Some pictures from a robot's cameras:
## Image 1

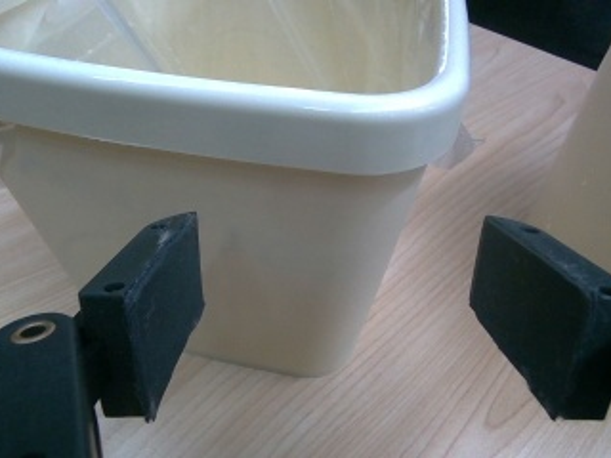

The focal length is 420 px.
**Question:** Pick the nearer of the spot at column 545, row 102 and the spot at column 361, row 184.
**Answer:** The spot at column 361, row 184.

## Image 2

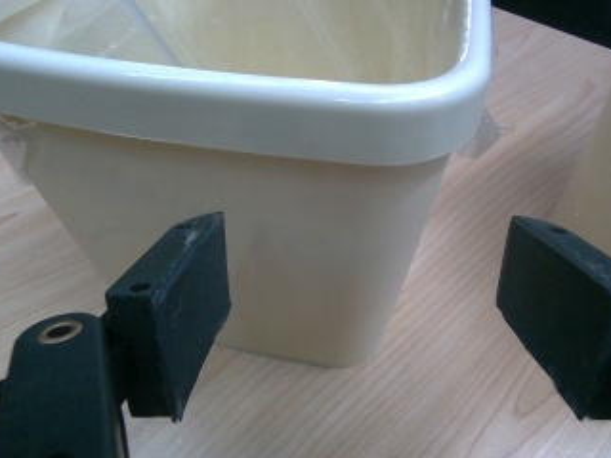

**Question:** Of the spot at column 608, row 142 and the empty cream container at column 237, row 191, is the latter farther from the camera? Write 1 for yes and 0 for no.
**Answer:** 0

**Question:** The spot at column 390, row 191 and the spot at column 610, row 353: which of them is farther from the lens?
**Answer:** The spot at column 390, row 191.

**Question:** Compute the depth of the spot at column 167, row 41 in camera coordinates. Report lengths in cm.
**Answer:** Around 22.5 cm.

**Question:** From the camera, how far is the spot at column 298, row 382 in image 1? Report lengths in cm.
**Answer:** Around 19.8 cm.

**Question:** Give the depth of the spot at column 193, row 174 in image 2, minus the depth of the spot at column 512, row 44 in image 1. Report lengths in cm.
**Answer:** -37.4 cm.

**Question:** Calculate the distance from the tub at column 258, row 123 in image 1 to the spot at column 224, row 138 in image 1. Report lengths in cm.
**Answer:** Around 1.0 cm.

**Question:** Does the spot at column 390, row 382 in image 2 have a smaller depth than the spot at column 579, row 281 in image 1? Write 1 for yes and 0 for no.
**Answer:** 0

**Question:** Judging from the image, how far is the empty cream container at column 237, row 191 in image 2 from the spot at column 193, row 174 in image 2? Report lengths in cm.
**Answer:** Around 1.3 cm.

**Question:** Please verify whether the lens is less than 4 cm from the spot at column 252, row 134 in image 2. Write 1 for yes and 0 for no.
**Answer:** 0

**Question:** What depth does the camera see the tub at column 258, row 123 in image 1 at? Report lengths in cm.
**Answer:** Around 9.5 cm.

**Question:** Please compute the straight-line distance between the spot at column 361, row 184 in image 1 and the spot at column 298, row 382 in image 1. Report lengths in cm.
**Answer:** Around 12.4 cm.

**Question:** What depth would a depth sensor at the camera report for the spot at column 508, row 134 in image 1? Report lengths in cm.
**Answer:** Around 35.9 cm.

